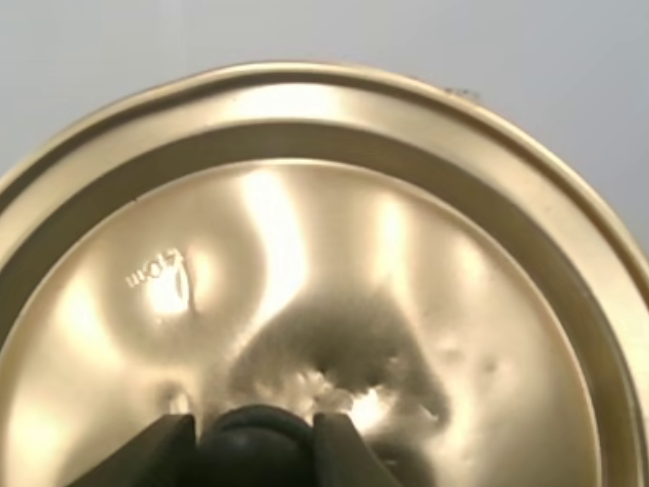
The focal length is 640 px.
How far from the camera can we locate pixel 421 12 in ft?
1.11

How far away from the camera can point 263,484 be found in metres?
0.11

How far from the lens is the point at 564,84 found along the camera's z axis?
0.34 meters

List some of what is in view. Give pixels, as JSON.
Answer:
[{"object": "lid", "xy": [281, 333]}]

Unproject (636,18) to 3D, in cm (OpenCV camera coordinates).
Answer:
(16.3, -11.7, 33.9)

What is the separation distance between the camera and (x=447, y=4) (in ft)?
1.11

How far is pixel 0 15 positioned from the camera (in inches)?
13.52

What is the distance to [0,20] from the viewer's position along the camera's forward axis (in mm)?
343

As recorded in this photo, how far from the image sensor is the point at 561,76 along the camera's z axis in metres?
0.34

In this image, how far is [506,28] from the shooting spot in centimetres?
33.7
